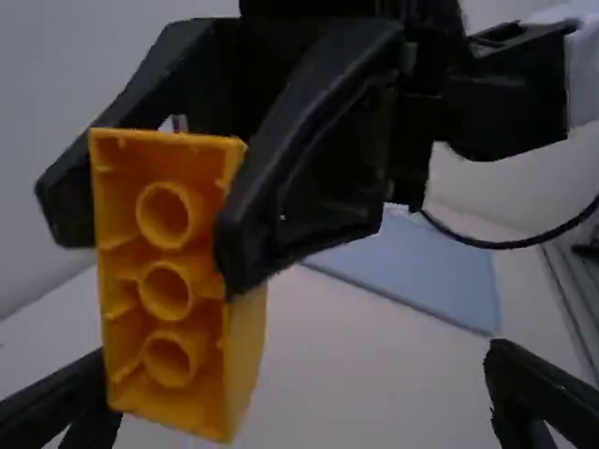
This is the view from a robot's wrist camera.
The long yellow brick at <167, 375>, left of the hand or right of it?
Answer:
left
